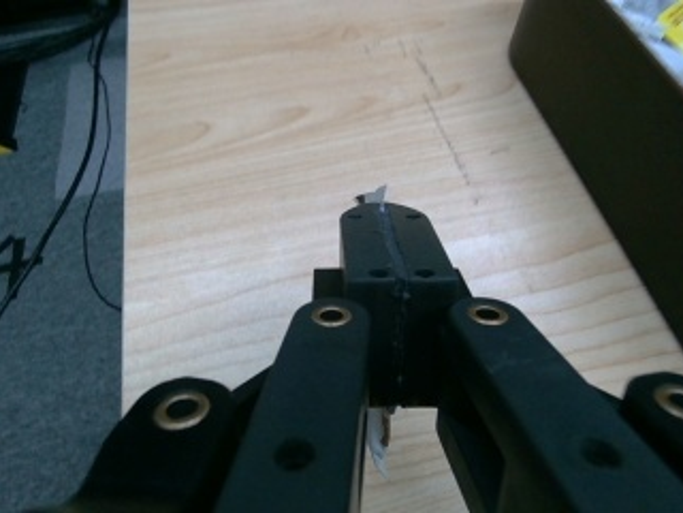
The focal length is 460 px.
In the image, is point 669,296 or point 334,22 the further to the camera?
point 334,22

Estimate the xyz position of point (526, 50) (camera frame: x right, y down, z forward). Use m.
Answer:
(0.096, -0.107, 0.237)

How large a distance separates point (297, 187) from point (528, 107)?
128 millimetres

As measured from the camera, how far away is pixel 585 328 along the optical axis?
0.174 m

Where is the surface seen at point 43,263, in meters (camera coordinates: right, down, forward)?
(-0.619, 0.015, 0.966)

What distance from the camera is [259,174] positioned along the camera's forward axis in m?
0.214

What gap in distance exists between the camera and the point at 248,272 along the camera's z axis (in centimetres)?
18.7

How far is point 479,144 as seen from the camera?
224 millimetres

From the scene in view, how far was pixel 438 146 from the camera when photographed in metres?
0.223

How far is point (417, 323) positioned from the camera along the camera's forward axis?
3.43 inches

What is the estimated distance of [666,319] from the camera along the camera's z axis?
17.3 cm

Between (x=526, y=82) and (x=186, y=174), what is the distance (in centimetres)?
17.9

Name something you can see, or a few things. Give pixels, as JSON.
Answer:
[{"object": "paper scrap", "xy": [374, 199]}]

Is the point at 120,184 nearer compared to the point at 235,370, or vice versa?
the point at 235,370

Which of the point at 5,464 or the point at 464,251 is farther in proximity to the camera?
the point at 5,464

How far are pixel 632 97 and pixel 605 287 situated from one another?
7.3cm

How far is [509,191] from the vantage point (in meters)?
0.208

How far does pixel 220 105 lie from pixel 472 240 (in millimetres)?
144
